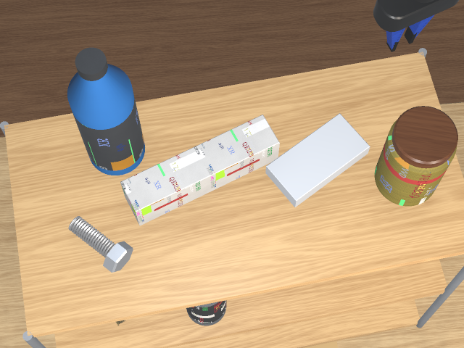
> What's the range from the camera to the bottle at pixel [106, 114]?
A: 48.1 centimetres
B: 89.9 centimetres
B
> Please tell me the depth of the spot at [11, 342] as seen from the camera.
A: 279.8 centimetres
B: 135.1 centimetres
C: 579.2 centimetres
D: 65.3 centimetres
B
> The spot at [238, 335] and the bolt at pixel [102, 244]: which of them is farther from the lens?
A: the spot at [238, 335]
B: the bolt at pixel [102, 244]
A
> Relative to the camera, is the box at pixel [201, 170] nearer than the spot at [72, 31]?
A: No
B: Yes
B
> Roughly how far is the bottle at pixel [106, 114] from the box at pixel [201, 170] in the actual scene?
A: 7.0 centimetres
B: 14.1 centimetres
B
